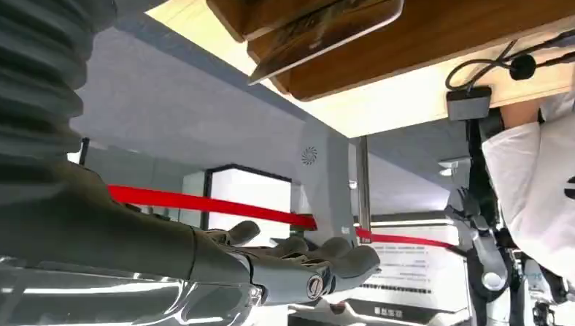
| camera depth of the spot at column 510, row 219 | 2.7 feet |
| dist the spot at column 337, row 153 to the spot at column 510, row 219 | 2.6 feet |
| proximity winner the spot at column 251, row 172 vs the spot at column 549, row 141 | The spot at column 549, row 141 |
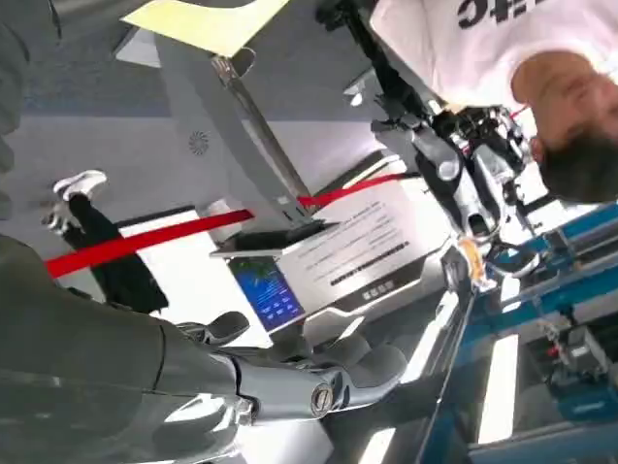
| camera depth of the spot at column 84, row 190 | 8.0 feet |
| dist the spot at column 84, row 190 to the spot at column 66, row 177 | 0.5 feet |
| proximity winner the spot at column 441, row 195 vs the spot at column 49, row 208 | The spot at column 441, row 195 |
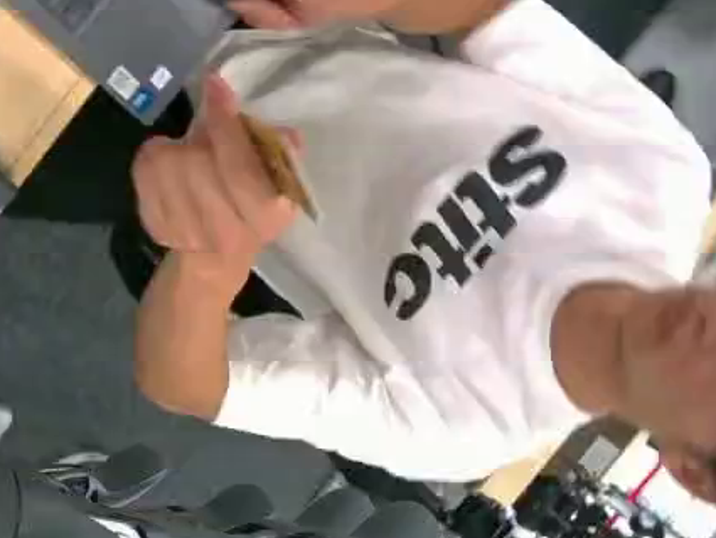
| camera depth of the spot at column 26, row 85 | 1.6 feet |
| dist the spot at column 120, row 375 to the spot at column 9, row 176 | 5.0 feet |
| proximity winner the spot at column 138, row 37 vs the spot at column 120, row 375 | The spot at column 138, row 37 |
